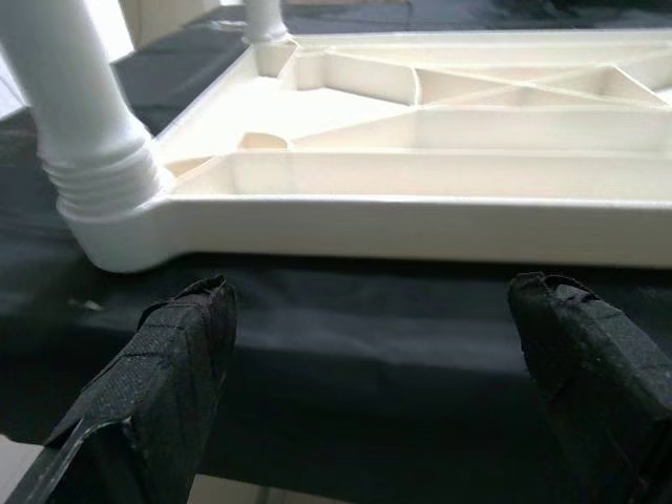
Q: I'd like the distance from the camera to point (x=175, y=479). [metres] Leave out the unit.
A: 0.068
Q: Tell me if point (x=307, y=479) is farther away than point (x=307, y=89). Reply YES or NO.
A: NO.
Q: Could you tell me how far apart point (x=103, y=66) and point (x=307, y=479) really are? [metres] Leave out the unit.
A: 0.205
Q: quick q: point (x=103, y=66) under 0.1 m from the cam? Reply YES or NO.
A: NO.
